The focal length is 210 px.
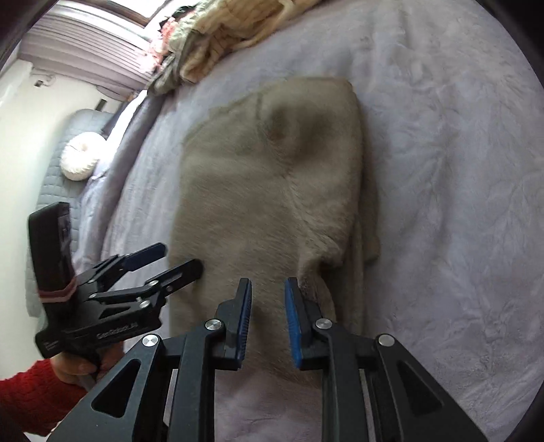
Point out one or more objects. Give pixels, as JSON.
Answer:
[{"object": "round white cushion", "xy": [79, 160]}, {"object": "red sleeve", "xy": [30, 390]}]

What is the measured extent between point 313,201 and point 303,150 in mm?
41

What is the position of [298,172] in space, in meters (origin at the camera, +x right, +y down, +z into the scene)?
(0.023, -0.043, 0.145)

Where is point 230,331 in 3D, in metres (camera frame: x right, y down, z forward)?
(-0.015, 0.039, 0.075)

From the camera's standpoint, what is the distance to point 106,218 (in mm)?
549

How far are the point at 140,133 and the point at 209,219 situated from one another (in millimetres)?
575

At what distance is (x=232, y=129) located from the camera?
0.631 ft

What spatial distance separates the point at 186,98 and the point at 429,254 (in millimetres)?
516

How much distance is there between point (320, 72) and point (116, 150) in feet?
2.230

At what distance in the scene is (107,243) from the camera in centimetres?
54.8

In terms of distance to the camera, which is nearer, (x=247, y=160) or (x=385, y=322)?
(x=385, y=322)

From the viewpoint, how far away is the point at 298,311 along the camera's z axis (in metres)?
0.088

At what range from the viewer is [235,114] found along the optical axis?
197mm

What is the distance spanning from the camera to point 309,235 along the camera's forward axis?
0.129 meters

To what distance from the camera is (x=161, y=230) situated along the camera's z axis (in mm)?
311

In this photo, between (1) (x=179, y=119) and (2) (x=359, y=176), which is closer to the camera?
(2) (x=359, y=176)

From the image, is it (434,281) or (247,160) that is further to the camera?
(247,160)

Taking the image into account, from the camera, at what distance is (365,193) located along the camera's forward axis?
133mm
